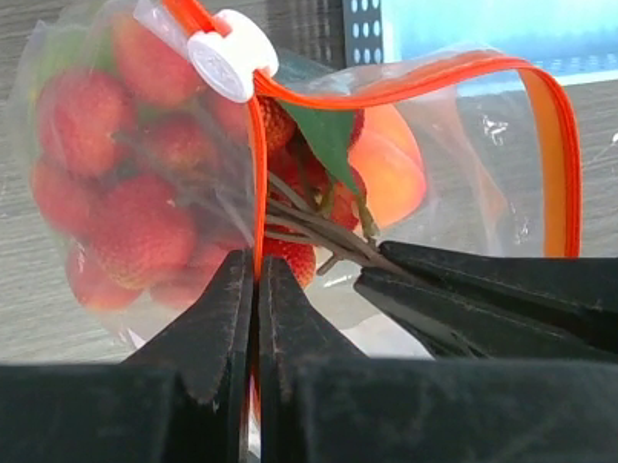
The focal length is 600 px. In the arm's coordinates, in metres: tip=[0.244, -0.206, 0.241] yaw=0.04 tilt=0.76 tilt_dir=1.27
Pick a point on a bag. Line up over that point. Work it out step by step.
Bag: at (180, 141)
Spot straight below the gripper: (216, 233)
Error right in the picture ~ -0.010 m
Error up in the picture ~ 0.027 m
Picture right, in the arm's axes = (cos(yaw), sin(yaw)) = (cos(0.04), sin(0.04)) = (0.999, 0.040)
Picture up, in the arm's axes = (-sin(yaw), cos(yaw)) = (-0.040, 0.999)
Move = error right * picture right + error up * picture up = -0.010 * (0.999, 0.040) + 0.027 * (-0.040, 0.999) = (-0.011, 0.027) m
Target = tip + move = (0.244, -0.206) + (-0.011, 0.027) = (0.233, -0.179) m
Length of the move = sqrt((-0.011)**2 + 0.027**2) = 0.029 m
Lined up to begin with (within 0.02 m)? 0.029 >= 0.02, so no
